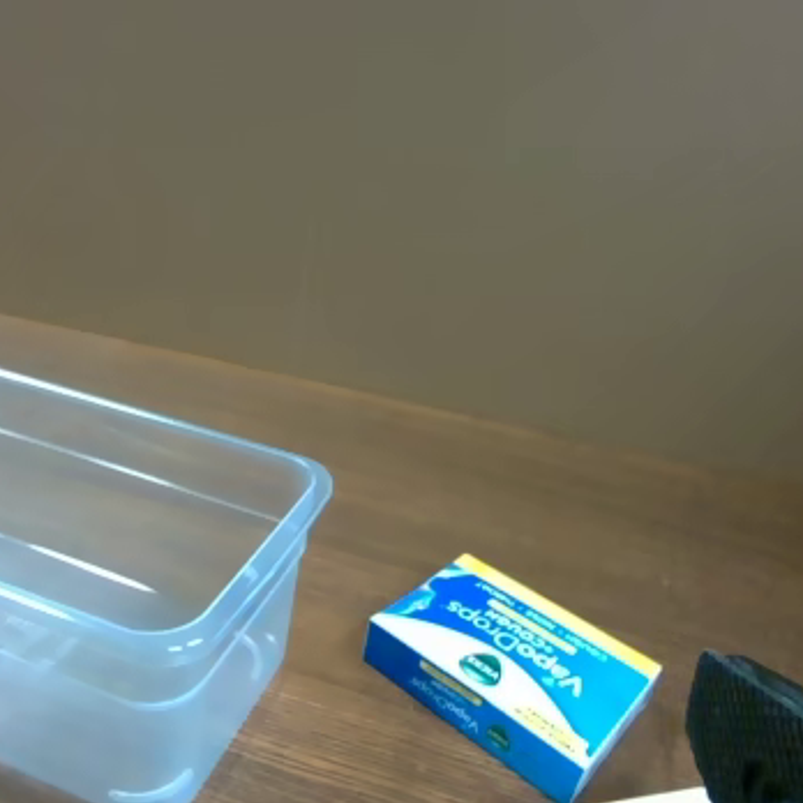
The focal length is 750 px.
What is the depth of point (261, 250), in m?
0.621
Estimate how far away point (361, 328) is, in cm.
62.8
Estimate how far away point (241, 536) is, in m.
0.351
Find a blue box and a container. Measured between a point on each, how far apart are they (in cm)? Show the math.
Blue box: pixel (504, 661), depth ≈ 33.5 cm
Container: pixel (68, 534), depth ≈ 39.6 cm
Gap in the image plane ≈ 22.3 cm
Depth gap = 39.6 - 33.5 = 6.1 cm
Straight-line distance = sqrt(gap in the image plane^2 + depth gap^2) = sqrt(22.3^2 + 6.1^2) = 23.1 cm
